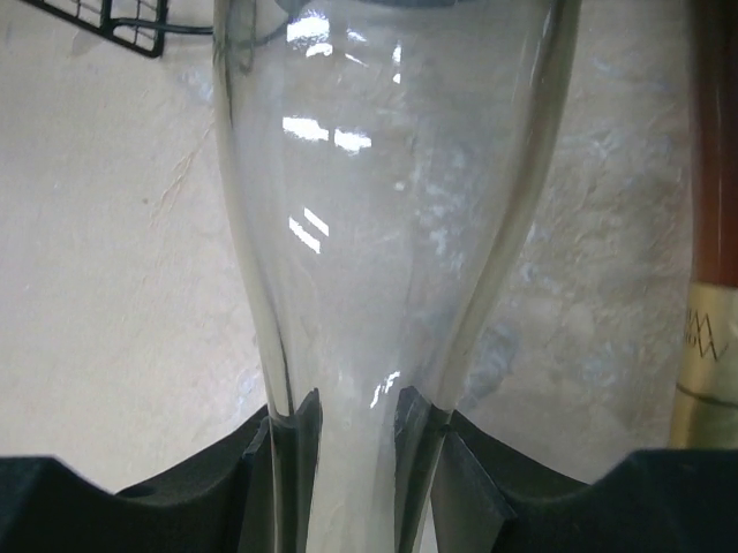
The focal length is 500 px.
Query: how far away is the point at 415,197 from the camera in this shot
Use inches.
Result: Looks like 7.1 in.
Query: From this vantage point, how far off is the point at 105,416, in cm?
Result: It's 24.5 cm away.
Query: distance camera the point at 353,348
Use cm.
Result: The camera is 19.0 cm from the point at 353,348.
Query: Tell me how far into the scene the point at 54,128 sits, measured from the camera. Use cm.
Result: The camera is 25.6 cm from the point at 54,128.
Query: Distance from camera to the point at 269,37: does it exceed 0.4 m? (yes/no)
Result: No.
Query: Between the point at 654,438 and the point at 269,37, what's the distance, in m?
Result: I get 0.195 m.
